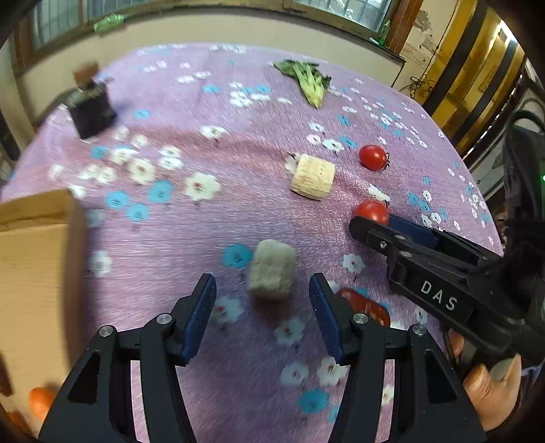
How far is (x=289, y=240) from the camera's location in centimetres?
15.4

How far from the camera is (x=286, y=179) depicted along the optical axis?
0.589 feet

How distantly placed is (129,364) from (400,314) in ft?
0.626

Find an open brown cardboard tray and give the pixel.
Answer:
[34, 256]

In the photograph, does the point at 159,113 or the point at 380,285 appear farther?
the point at 159,113

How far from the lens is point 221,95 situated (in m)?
0.241

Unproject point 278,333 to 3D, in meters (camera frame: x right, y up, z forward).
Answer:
(0.011, -0.070, 0.121)

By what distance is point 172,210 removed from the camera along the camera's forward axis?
0.150m

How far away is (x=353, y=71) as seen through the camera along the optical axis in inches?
17.48

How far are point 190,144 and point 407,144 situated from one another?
34.2 centimetres

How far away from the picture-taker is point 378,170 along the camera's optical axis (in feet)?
0.683

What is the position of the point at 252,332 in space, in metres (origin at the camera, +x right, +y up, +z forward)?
(-0.006, -0.068, 0.119)

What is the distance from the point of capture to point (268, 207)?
16.4 centimetres

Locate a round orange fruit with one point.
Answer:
[41,401]

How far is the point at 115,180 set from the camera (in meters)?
0.152

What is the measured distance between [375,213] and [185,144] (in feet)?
0.587

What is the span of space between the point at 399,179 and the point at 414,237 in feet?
0.361

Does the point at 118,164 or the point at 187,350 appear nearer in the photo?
the point at 187,350

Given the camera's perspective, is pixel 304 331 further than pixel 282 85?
No
